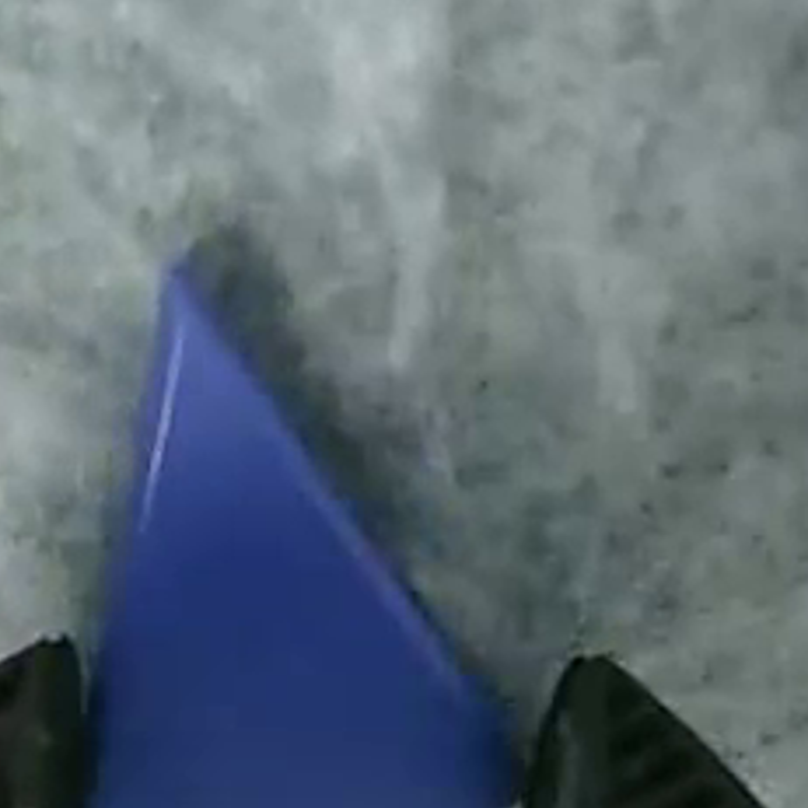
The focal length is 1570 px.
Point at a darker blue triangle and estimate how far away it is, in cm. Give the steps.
Location: (264, 711)
Edge pixels: (94, 678), (516, 761)
Size in the image = sqrt((516 - 94)^2 + (761 - 678)^2) = 430 px
Physical size: about 3.2 cm
Distance from the camera = focal length * physical size / size in the image = 1570 * 3.2 / 430 = 11.7 cm
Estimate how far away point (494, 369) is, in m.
0.117
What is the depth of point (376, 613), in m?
0.113
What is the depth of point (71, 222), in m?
0.114
